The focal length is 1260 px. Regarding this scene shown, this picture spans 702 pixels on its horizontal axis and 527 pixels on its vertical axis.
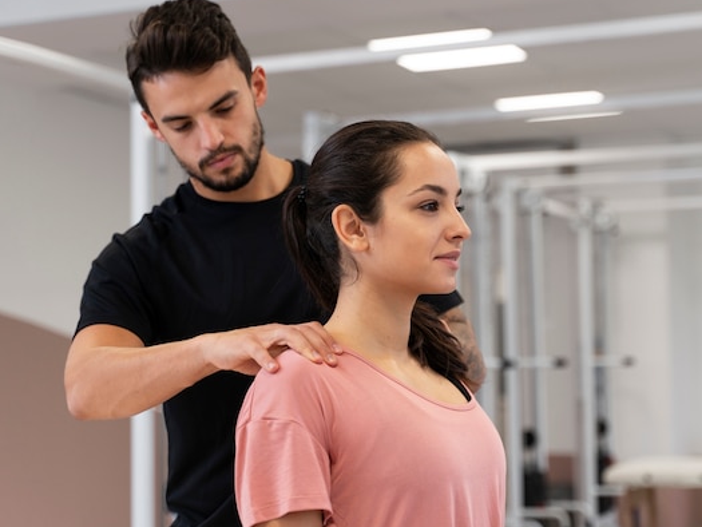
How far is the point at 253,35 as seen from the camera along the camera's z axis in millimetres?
4727

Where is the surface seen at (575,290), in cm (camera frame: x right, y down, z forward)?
(126, 15, 707)

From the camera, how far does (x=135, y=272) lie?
1.66 m

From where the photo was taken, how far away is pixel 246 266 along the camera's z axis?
64.8 inches

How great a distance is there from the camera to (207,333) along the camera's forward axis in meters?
1.52

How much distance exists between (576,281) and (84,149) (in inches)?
195

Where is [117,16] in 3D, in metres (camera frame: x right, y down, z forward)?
(-0.79, -0.83, 4.26)

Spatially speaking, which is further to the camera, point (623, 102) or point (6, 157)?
point (623, 102)

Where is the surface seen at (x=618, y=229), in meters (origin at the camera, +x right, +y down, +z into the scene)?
(1.55, -0.20, 7.33)

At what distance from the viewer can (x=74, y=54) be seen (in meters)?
4.88

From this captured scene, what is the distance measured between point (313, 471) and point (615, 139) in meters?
6.37

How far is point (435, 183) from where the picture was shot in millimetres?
1276

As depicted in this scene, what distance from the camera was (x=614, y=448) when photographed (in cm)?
738

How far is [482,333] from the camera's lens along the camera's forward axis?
187 inches

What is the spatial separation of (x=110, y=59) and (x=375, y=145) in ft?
13.1

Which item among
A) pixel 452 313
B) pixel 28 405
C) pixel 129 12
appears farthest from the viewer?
pixel 129 12

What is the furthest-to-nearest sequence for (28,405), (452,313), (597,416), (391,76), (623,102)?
1. (597,416)
2. (391,76)
3. (623,102)
4. (28,405)
5. (452,313)

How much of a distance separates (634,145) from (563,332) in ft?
3.95

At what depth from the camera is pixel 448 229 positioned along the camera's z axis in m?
1.25

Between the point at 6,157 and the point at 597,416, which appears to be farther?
the point at 597,416

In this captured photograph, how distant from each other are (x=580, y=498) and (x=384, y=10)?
350 centimetres

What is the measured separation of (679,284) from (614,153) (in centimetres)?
344
